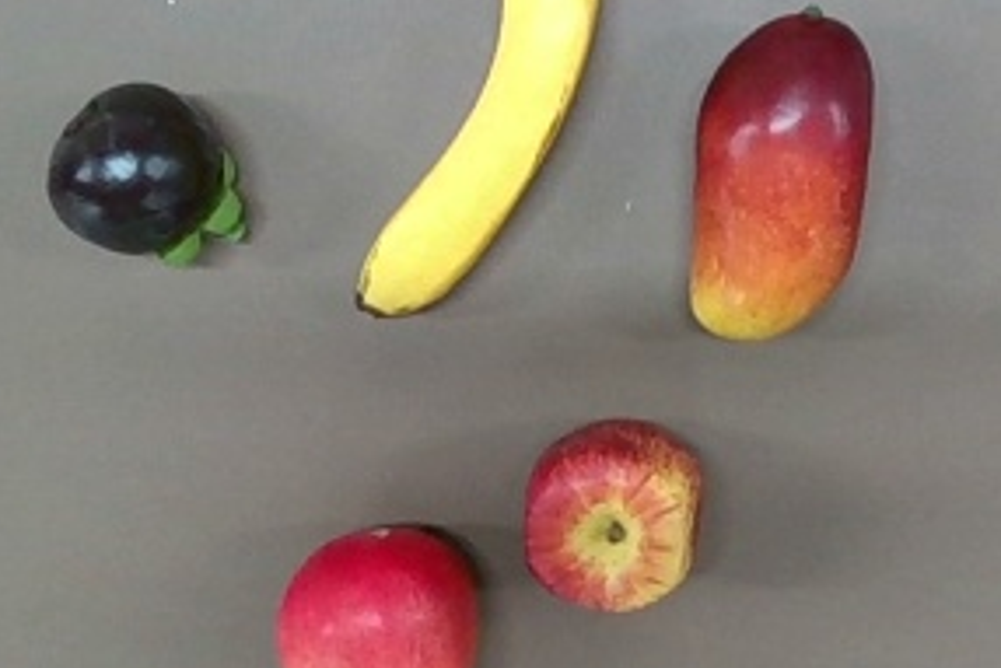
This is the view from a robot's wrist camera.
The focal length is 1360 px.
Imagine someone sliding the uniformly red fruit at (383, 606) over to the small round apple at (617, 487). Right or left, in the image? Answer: right
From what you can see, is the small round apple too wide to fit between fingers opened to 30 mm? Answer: yes
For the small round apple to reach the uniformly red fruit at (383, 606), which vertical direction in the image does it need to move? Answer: down
